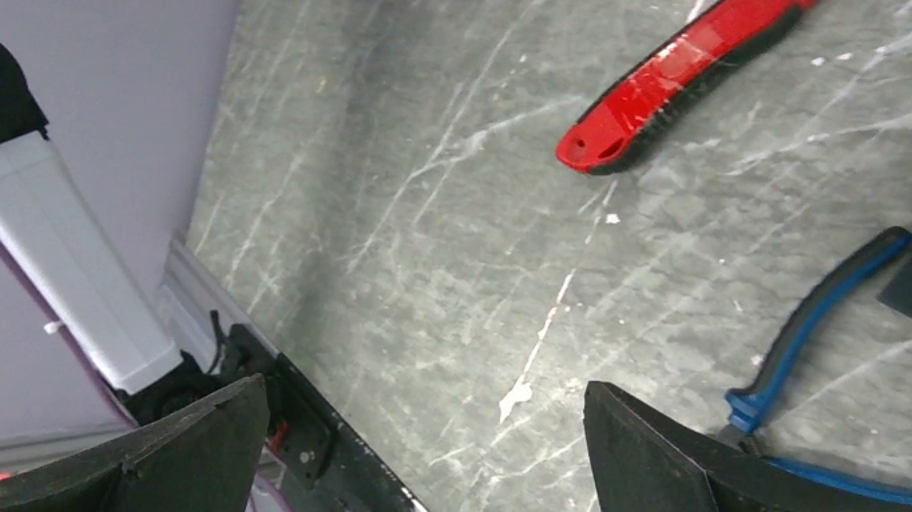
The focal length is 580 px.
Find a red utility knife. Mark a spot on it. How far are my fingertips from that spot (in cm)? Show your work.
Where the fingertips would meet: pixel (426, 391), depth ≈ 14.9 cm
Red utility knife: pixel (653, 107), depth ≈ 30.1 cm
Ahead = object depth - fingertip depth = 30.1 - 14.9 = 15.2 cm
Right of the fingertips ≈ 11.2 cm
Down from the fingertips ≈ -12.8 cm
Total distance = √(ahead² + right² + down²) = √(15.2² + 11.2² + (-12.8)²) = 22.8 cm
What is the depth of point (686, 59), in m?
0.290
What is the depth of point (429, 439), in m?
0.444
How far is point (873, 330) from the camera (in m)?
0.257
